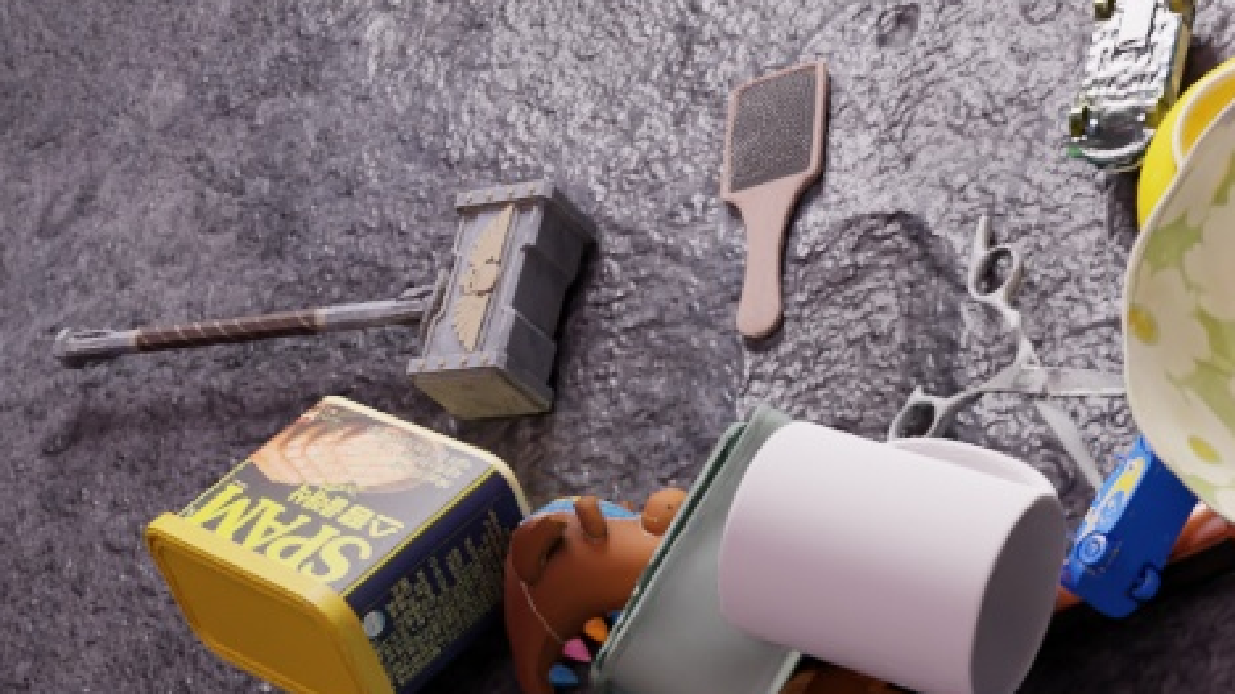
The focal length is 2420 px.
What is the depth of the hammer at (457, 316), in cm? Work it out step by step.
Edge pixels: (56, 337), (561, 334)
True size across the view ≈ 24.0 cm
Apparent size = √((561 − 56)² + (337 − 334)²) = 505 px
Distance = focal length × true size / apparent size = 2420 × 24.0 / 505 = 115.0 cm
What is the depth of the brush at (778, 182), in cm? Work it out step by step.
Edge pixels: (783, 69), (755, 342)
True size across the view ≈ 11.8 cm
Apparent size = √((783 − 755)² + (342 − 69)²) = 274 px
Distance = focal length × true size / apparent size = 2420 × 11.8 / 274 = 104.2 cm
